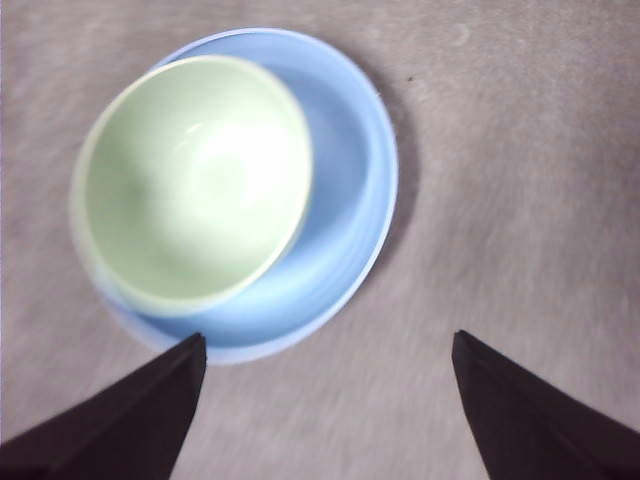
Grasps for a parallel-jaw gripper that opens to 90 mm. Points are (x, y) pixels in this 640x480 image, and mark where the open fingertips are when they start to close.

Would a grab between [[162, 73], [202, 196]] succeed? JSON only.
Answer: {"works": true}

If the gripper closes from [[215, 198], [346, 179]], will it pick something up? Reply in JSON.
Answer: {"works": true}

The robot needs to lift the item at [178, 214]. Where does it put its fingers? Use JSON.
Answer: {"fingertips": [[207, 190], [276, 76]]}

